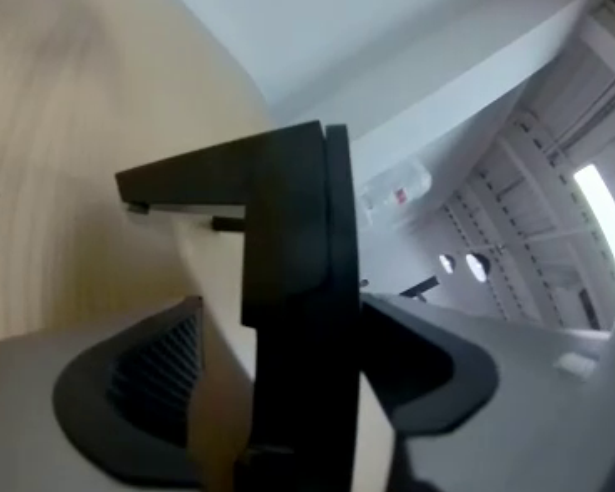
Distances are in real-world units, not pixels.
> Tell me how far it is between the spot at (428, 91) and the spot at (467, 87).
About 243mm.
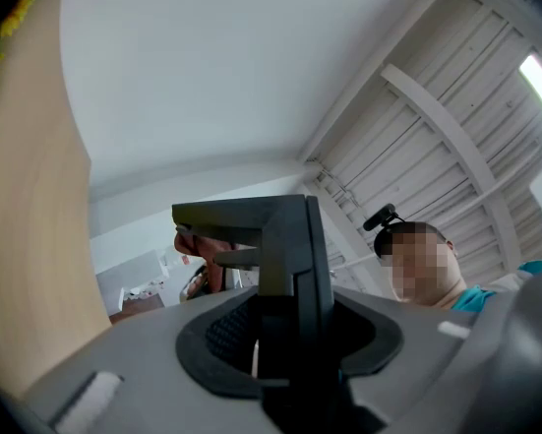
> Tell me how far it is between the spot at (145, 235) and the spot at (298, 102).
About 1482mm.
